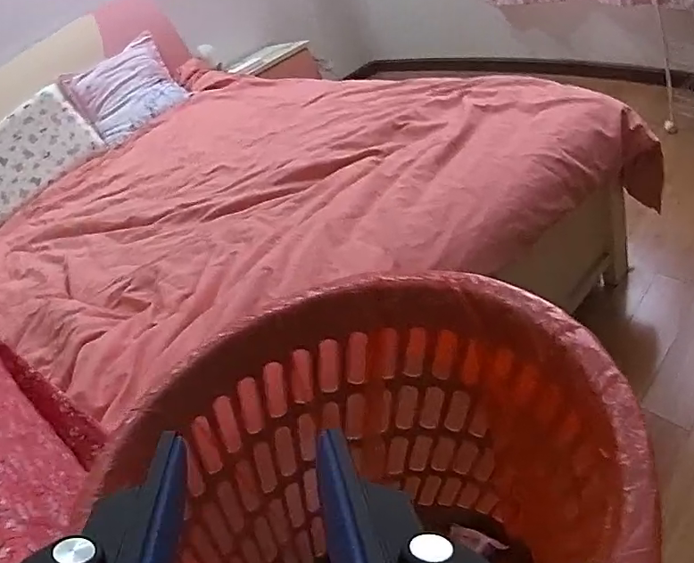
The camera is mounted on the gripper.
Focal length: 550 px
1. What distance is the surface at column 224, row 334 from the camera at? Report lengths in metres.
0.307
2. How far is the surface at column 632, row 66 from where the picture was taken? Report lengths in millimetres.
1901
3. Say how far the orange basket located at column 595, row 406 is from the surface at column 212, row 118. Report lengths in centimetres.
165.5
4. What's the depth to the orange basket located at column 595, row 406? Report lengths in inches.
7.9
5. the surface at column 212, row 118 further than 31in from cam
yes
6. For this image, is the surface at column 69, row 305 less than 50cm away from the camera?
no
